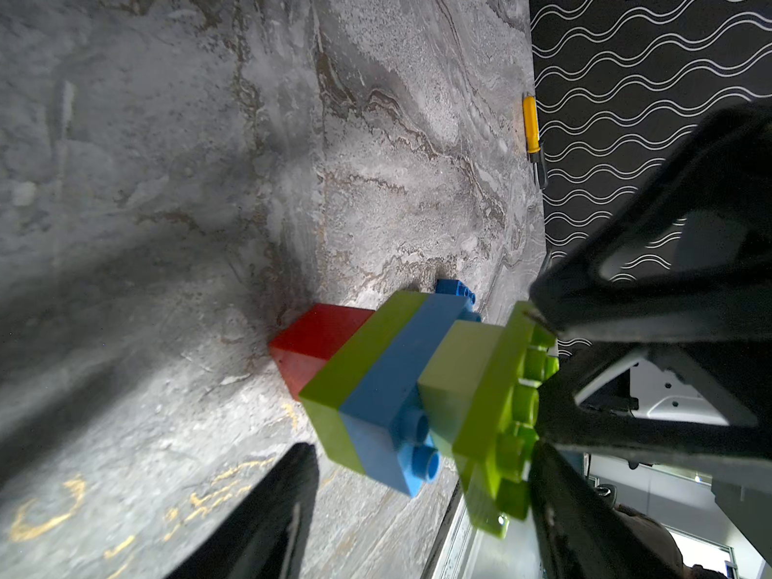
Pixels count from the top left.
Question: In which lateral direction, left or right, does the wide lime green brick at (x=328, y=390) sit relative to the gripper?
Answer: Left.

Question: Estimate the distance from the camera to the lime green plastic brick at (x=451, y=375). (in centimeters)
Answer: 10.1 centimeters.

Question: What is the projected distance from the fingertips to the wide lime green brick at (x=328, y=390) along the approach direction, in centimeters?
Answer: 1.9 centimeters.

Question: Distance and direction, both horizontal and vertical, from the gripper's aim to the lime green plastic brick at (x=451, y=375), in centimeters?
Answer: Right 0.9 centimeters, then up 1.6 centimeters.

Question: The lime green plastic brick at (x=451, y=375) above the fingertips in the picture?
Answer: Yes.

